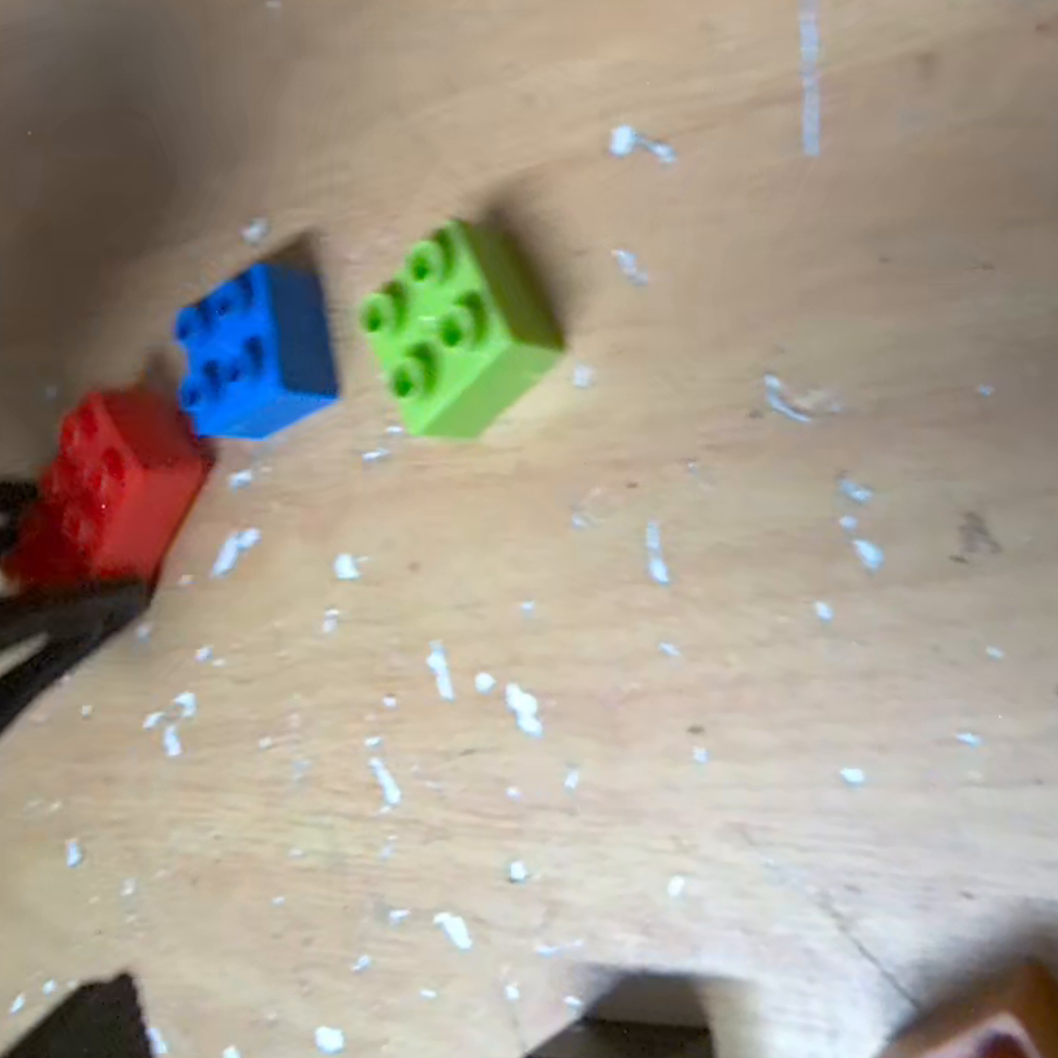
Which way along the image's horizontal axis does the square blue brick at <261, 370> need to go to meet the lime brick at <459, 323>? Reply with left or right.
Right.
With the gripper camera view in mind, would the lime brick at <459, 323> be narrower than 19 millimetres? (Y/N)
N.
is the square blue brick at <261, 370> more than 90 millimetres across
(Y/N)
N.
